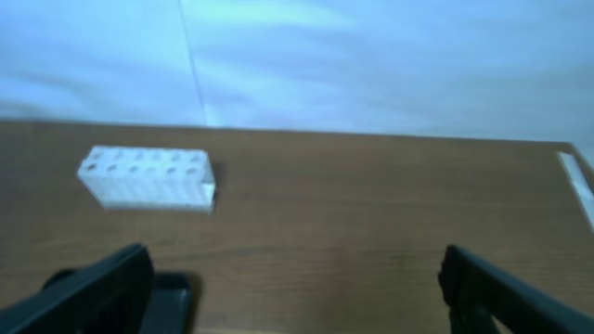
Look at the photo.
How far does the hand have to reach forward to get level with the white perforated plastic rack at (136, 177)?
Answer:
30.8 centimetres
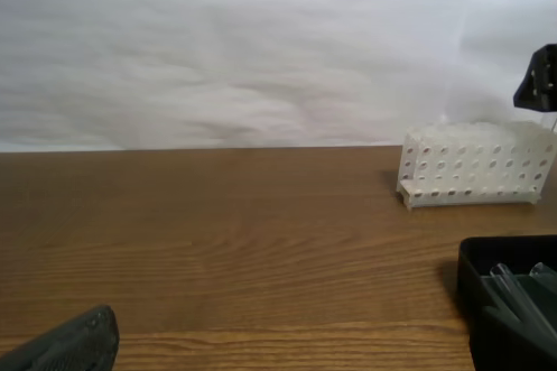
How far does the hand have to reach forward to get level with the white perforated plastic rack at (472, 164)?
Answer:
36.1 centimetres
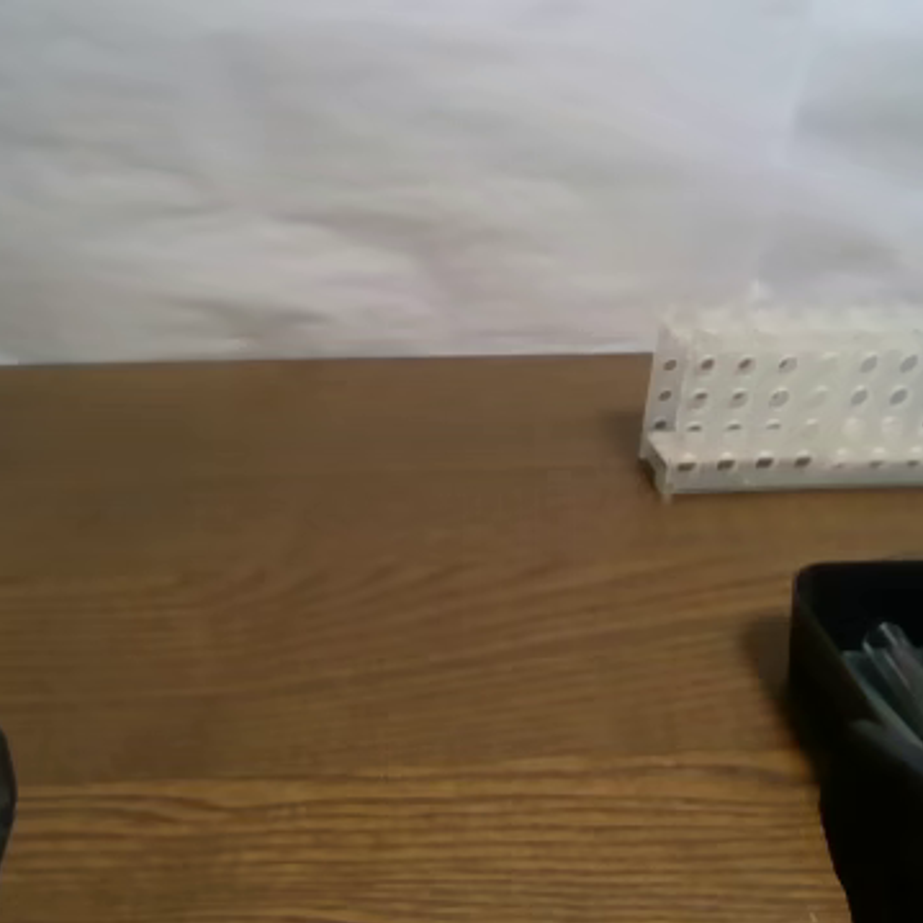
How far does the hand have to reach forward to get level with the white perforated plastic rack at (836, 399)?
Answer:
36.4 centimetres
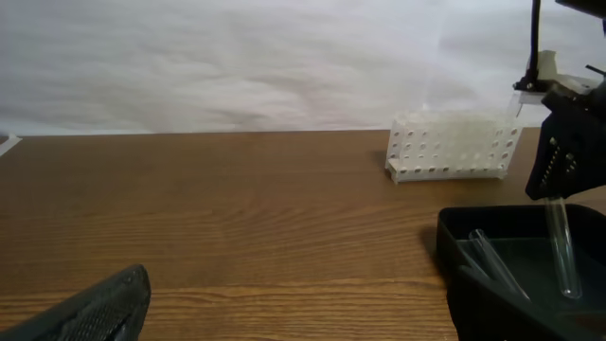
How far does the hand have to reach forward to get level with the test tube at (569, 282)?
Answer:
16.6 centimetres
